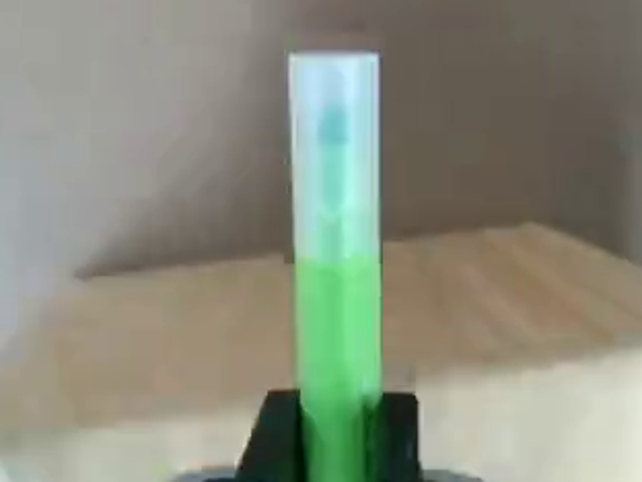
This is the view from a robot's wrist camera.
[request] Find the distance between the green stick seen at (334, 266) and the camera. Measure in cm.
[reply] 14 centimetres
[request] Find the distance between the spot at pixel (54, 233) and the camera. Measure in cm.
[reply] 42 centimetres
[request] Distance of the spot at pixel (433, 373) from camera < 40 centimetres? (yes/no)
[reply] Yes
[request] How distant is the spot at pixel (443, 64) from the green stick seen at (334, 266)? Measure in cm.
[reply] 31 centimetres
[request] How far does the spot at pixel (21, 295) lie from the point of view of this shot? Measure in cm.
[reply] 42 centimetres
